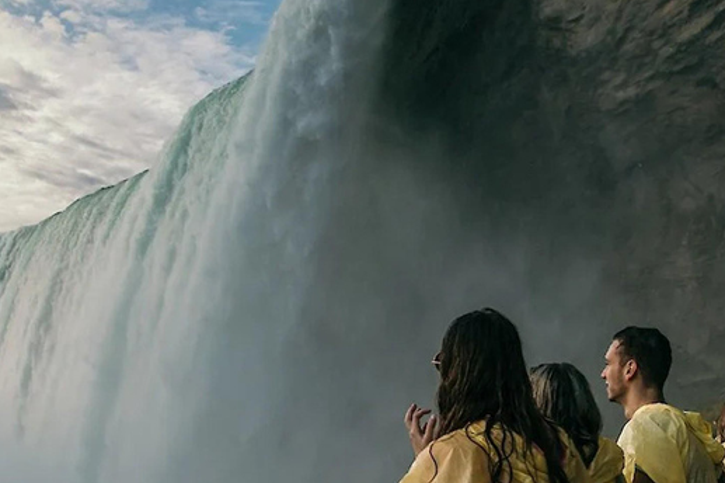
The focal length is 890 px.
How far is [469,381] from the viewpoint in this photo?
2.20m

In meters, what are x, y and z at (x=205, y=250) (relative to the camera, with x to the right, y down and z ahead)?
(-3.15, 0.18, 17.99)

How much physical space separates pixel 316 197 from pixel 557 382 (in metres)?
15.8

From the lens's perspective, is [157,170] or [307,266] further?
[157,170]

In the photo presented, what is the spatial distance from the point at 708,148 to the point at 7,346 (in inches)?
876

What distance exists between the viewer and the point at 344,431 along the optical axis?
19100 mm

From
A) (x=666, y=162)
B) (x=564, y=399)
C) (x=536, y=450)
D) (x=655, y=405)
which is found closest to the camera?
(x=536, y=450)

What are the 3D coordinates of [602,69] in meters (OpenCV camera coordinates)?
(4.77, -3.42, 17.53)

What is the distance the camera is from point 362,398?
19600 mm

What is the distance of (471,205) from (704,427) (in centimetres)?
1747

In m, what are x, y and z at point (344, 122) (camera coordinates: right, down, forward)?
(-0.38, -2.51, 18.77)

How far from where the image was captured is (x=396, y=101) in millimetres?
19481

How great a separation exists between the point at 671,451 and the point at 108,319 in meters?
19.1

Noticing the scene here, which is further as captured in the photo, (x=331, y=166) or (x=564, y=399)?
(x=331, y=166)

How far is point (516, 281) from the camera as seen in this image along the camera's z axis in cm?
2009

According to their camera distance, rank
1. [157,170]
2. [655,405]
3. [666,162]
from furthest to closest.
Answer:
1. [157,170]
2. [666,162]
3. [655,405]

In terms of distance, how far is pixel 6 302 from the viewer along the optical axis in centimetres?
3094

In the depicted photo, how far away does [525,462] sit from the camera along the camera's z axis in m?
2.10

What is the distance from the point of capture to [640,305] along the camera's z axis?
18531mm

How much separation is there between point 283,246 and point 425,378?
4772 millimetres

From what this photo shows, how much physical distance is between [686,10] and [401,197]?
722cm

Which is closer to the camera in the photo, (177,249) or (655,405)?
(655,405)

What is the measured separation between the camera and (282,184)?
59.0 feet
